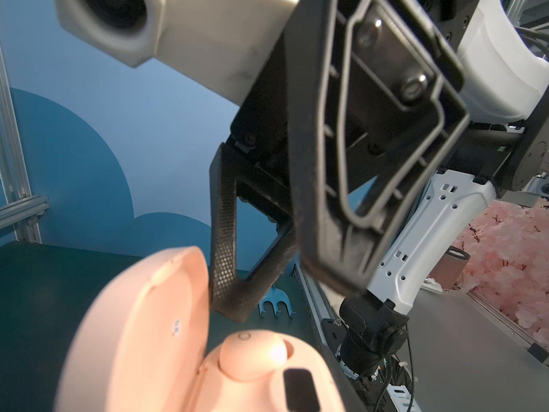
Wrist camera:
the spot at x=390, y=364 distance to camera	389 mm.
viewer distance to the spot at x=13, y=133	472 mm.
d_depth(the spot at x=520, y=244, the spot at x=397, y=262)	357 mm.
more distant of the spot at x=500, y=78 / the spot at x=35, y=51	The spot at x=35, y=51.
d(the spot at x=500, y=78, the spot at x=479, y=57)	36 mm.
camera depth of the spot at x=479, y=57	190 mm.
